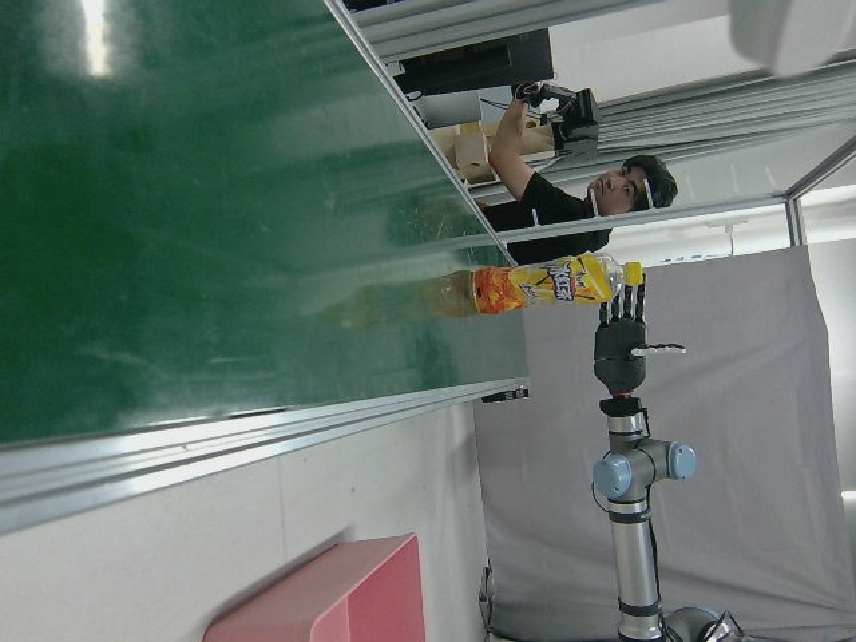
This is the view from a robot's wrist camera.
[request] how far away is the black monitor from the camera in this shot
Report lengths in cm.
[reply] about 117cm
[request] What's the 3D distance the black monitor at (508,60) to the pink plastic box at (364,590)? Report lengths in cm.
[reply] about 94cm
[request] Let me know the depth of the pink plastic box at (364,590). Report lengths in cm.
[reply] about 79cm
